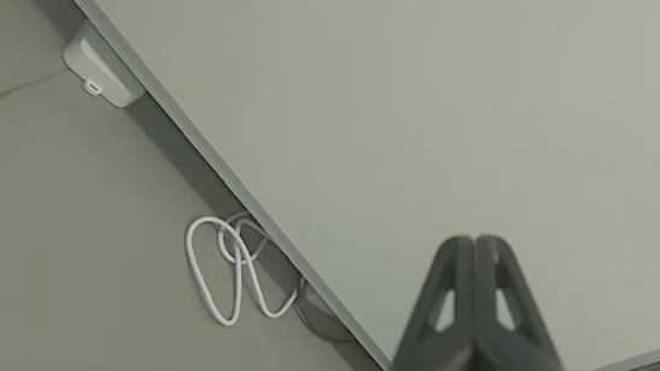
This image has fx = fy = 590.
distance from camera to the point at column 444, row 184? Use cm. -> It's 75.1 centimetres away.
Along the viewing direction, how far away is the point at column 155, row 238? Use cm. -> It's about 79.0 centimetres away.
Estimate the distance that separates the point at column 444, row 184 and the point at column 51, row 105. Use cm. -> My estimate is 45.8 centimetres.
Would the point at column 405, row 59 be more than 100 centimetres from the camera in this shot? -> No
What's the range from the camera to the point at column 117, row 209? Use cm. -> Its depth is about 76.4 centimetres.
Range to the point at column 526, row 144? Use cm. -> It's 69.1 centimetres away.
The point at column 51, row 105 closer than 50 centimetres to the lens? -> No
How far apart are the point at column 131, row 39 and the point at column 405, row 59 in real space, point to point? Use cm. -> I get 32.4 centimetres.
